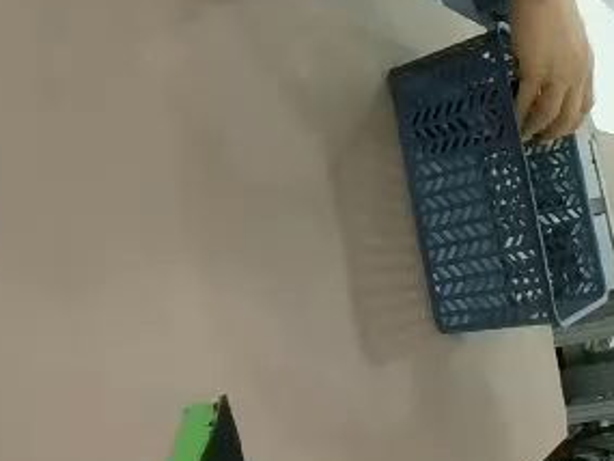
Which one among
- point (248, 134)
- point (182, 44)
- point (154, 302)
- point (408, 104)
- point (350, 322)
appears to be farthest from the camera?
point (408, 104)

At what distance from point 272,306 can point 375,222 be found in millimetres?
178

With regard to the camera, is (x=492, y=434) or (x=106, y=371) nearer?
(x=106, y=371)

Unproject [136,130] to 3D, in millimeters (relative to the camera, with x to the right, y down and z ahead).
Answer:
(-107, -61, 474)

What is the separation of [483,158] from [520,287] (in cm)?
13.0

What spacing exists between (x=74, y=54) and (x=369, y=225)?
0.329 metres

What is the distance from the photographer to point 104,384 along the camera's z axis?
0.417 m

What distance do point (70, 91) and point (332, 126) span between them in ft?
0.929

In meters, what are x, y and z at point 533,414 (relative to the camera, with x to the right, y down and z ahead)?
(0.277, 0.234, 0.927)

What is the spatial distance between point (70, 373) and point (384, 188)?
39.8 cm

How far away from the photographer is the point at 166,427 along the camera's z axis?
447mm

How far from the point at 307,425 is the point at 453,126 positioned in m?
0.336

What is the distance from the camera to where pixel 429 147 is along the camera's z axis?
0.755 m

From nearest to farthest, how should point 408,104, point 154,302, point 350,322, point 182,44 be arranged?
1. point 154,302
2. point 182,44
3. point 350,322
4. point 408,104

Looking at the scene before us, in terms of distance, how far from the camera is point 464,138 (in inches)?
28.94

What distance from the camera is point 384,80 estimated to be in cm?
76.4

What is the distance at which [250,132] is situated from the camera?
1.874 feet

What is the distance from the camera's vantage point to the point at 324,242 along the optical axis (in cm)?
62.5

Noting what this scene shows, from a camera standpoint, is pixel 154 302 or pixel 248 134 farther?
pixel 248 134

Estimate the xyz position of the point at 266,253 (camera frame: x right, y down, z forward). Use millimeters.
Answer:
(-30, 16, 558)

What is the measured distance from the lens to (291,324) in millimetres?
568

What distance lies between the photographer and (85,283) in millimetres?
421
